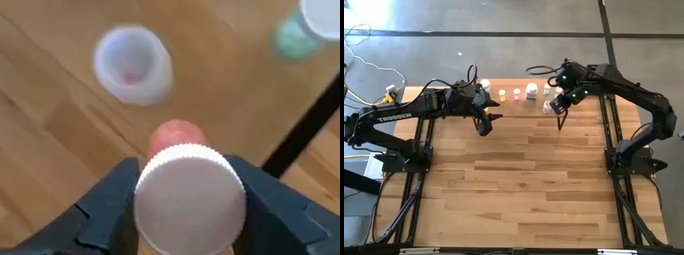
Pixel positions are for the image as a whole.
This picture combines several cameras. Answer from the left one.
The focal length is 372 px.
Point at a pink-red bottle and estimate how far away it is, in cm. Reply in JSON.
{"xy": [187, 193], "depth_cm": 8.4}
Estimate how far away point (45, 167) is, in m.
0.371
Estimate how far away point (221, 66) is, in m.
0.214
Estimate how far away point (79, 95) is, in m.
0.372
